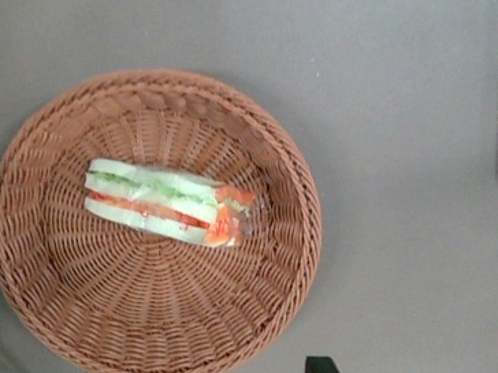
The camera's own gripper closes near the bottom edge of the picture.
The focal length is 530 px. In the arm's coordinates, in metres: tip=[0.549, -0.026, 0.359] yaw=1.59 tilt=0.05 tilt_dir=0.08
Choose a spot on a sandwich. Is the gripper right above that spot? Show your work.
Sandwich: pixel (166, 201)
Spot straight below the gripper: (173, 190)
Offset right in the picture ≈ -0.006 m
Offset up in the picture ≈ -0.009 m
Picture right, in the arm's axes = (cos(yaw), sin(yaw)) = (cos(1.59), sin(1.59)) = (-0.019, 1.000)
Picture up, in the arm's axes = (-sin(yaw), cos(yaw)) = (-1.000, -0.019)
Move = offset right × picture right + offset up × picture up = -0.006 × (-0.019, 1.000) + (-0.009) × (-1.000, -0.019) = (0.009, -0.006) m
New position = tip + move = (0.549, -0.026) + (0.009, -0.006) = (0.558, -0.032) m
Distance to move = √(0.009² + (-0.006)²) = 0.011 m
Lined up (within 0.02 m)? 0.011 < 0.02, so yes
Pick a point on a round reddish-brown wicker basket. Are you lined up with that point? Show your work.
Round reddish-brown wicker basket: pixel (148, 351)
Spot straight below the gripper: (173, 190)
Offset right in the picture ≈ -0.029 m
Offset up in the picture ≈ -0.178 m
Picture right, in the arm's axes = (cos(yaw), sin(yaw)) = (cos(1.59), sin(1.59)) = (-0.019, 1.000)
Picture up, in the arm's axes = (-sin(yaw), cos(yaw)) = (-1.000, -0.019)
Move = offset right × picture right + offset up × picture up = -0.029 × (-0.019, 1.000) + (-0.178) × (-1.000, -0.019) = (0.179, -0.026) m
New position = tip + move = (0.549, -0.026) + (0.179, -0.026) = (0.728, -0.052) m
Distance to move = √(0.179² + (-0.026)²) = 0.181 m
Lined up (within 0.02 m)? 0.181 ≥ 0.02, so no
